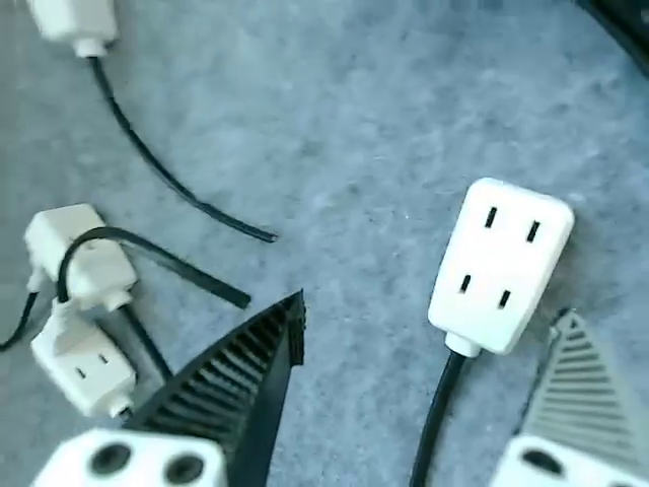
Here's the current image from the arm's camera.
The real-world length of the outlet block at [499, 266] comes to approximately 51 mm.
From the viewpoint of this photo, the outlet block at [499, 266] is 137 mm away.
